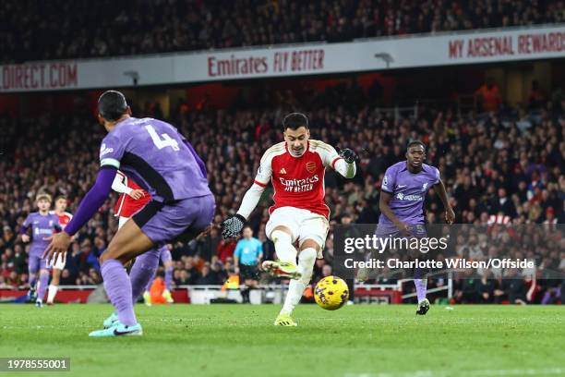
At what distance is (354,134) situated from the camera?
32.5 metres

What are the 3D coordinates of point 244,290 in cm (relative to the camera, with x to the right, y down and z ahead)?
(-91, 243, 2533)

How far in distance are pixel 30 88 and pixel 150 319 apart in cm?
2636

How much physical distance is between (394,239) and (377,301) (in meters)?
4.78

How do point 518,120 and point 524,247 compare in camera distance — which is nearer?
point 524,247

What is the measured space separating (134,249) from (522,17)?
80.0 feet

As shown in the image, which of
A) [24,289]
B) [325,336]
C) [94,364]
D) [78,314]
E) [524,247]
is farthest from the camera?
[24,289]

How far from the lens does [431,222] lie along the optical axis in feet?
82.4

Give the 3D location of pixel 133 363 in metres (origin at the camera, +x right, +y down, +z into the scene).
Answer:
(-1.01, 1.18, 7.18)

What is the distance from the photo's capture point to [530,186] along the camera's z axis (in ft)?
84.5

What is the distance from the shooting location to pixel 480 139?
2867cm

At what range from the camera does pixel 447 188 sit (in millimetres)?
27125

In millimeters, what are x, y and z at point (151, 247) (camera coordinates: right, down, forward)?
(-1135, 509, 9242)

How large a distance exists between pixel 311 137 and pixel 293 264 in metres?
22.5

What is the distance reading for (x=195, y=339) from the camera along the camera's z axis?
31.0 feet

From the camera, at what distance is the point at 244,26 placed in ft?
121

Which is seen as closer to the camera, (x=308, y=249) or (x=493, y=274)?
(x=308, y=249)

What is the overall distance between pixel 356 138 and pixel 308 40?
4.88 m

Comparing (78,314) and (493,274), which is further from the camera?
(493,274)

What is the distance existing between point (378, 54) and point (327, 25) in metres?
2.48

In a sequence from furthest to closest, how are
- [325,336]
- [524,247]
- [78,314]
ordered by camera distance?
[524,247], [78,314], [325,336]

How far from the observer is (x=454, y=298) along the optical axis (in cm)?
2288

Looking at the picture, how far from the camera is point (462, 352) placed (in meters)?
8.17
